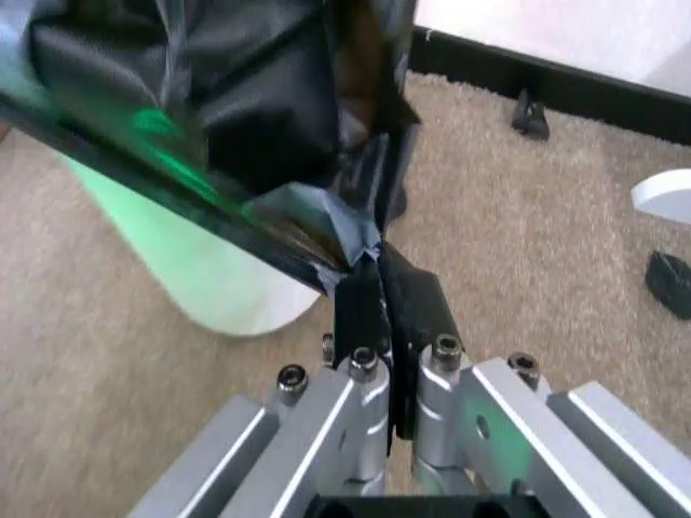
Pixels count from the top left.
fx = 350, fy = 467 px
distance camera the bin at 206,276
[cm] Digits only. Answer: 26.6
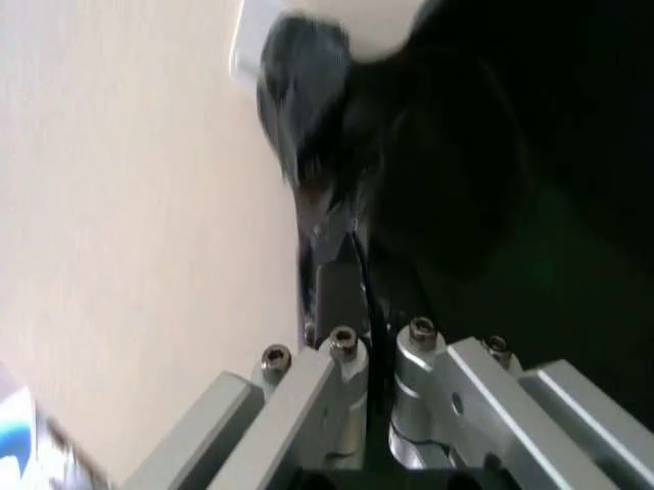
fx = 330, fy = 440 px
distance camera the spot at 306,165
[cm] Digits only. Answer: 16.4
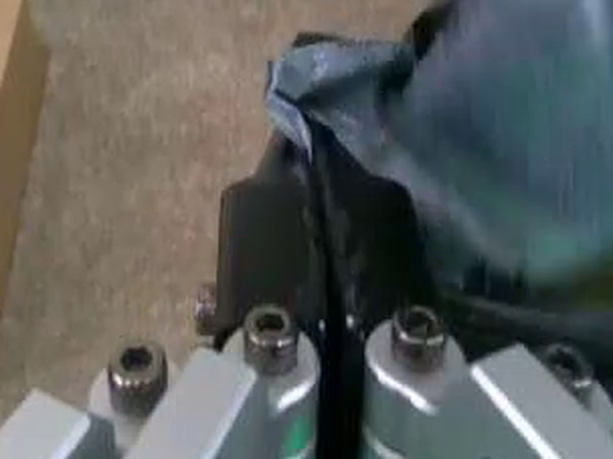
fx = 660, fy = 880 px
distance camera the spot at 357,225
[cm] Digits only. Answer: 11.0
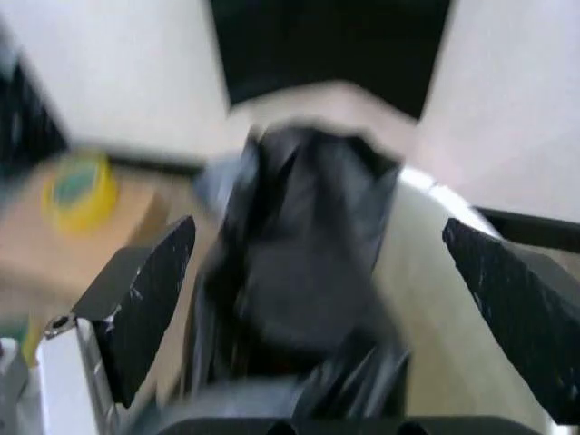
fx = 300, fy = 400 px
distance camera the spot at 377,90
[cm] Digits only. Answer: 42.0
